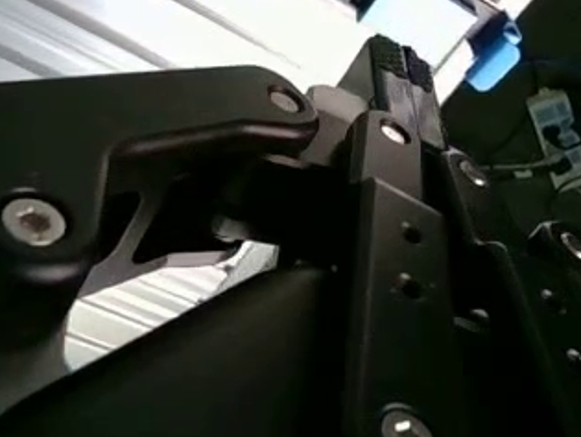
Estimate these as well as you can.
<question>Compare the spot at (386, 401) with the spot at (506, 236): which one is closer to the camera?</question>
<answer>the spot at (386, 401)</answer>
<question>So how far away from us is the spot at (355, 259) in this picture?</question>
<answer>about 8.7 centimeters</answer>
<question>Report the point-to-point distance between the spot at (445, 174) and the spot at (355, 259).</question>
<answer>about 4.1 centimeters</answer>
<question>How far apart are the spot at (506, 236) and the spot at (425, 236) in real space, point to point?</question>
<answer>about 2.4 centimeters</answer>
<question>Judging by depth only, is the spot at (425, 236) nearer to the viewer than the spot at (445, 174)?</question>
<answer>yes</answer>
<question>From the viewpoint of this shot, is the spot at (98, 205) under 20 centimeters away?</question>
<answer>yes</answer>
<question>Q: distance between the spot at (98, 205) and the spot at (386, 343)?</question>
<answer>about 3.4 centimeters</answer>
<question>Depth to the spot at (386, 343), please.</question>
<answer>about 7.5 centimeters</answer>
